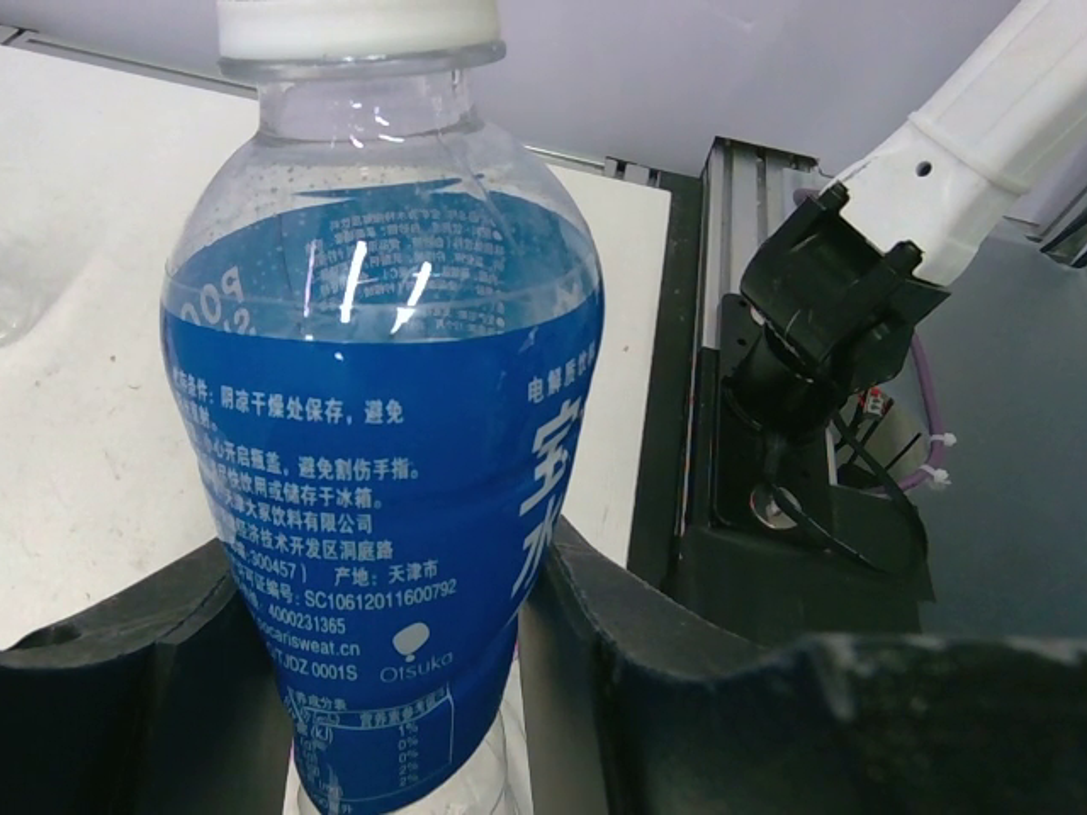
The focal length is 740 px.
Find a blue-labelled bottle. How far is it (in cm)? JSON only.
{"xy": [386, 287], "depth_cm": 7.1}
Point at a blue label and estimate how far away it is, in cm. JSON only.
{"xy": [386, 449], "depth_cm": 7.3}
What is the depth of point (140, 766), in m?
0.061
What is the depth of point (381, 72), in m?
0.075
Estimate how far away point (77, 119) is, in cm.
61.5
